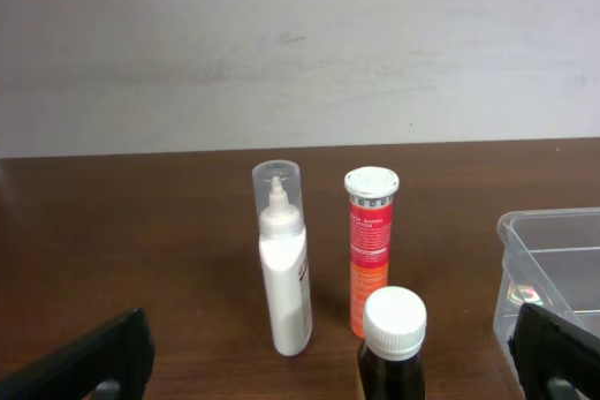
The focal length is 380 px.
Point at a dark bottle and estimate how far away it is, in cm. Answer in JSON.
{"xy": [395, 314], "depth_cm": 17.5}
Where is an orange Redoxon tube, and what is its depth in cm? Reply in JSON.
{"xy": [372, 181], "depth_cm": 23.6}
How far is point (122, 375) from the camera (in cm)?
8.3
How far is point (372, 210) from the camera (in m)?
0.23
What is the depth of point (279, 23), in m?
0.53
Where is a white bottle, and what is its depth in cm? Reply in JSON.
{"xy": [282, 240], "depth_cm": 24.4}
